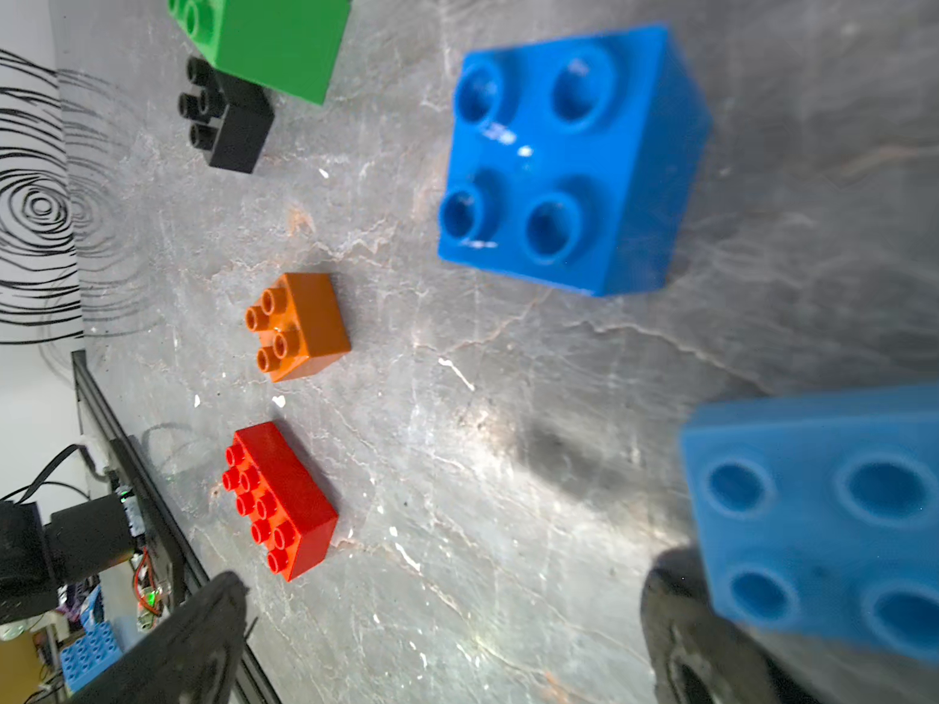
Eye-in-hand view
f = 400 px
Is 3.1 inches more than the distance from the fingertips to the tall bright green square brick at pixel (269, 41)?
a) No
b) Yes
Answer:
a) No
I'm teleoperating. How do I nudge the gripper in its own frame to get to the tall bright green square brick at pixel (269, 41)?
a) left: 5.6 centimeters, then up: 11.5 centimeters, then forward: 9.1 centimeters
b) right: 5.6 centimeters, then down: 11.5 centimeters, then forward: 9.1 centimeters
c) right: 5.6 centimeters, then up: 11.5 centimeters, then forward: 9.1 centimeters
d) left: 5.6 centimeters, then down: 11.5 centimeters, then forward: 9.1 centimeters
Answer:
a) left: 5.6 centimeters, then up: 11.5 centimeters, then forward: 9.1 centimeters
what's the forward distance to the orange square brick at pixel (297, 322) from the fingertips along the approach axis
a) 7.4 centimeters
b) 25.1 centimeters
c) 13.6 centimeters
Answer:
a) 7.4 centimeters
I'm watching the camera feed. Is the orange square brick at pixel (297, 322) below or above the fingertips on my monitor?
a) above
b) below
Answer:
a) above
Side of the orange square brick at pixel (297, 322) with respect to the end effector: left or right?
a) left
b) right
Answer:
a) left
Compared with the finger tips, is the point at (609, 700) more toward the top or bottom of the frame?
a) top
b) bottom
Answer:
b) bottom
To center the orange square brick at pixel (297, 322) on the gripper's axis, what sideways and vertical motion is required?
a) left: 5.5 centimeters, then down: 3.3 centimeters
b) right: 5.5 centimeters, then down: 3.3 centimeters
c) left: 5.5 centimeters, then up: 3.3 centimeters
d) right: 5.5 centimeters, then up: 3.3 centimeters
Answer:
c) left: 5.5 centimeters, then up: 3.3 centimeters
